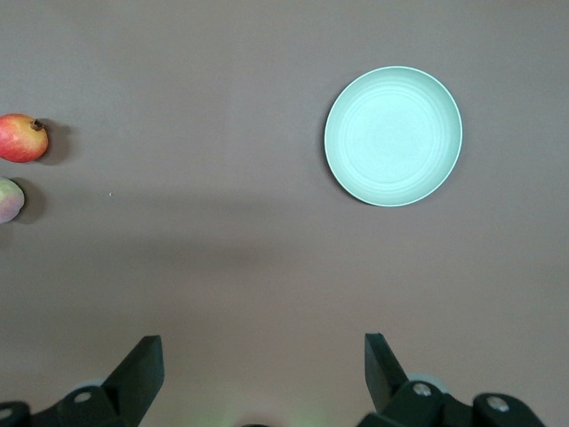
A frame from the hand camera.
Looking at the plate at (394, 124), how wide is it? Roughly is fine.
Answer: 9 in
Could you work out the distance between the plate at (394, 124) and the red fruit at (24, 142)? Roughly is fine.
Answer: 24 in
